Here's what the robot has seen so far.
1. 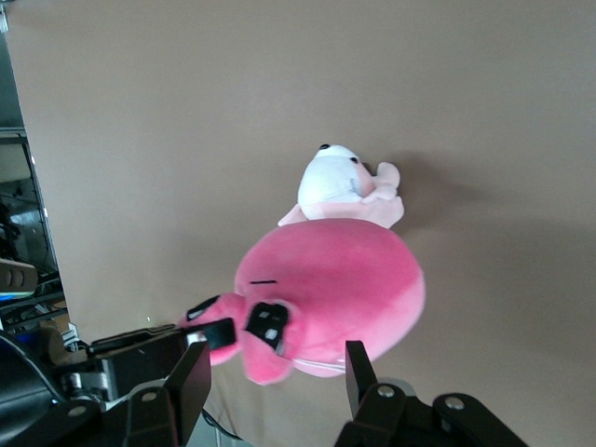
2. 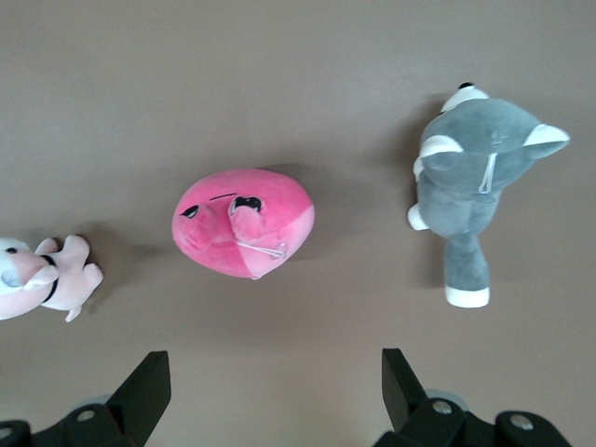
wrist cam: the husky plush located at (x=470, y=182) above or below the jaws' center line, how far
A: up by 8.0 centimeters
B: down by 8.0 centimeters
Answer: A
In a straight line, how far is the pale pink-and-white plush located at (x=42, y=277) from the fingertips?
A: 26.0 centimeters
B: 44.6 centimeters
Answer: B
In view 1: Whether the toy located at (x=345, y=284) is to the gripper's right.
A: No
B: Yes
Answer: B
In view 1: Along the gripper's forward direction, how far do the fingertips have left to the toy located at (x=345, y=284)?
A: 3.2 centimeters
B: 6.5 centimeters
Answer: B
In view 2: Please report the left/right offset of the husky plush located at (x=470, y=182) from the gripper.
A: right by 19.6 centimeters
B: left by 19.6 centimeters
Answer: A
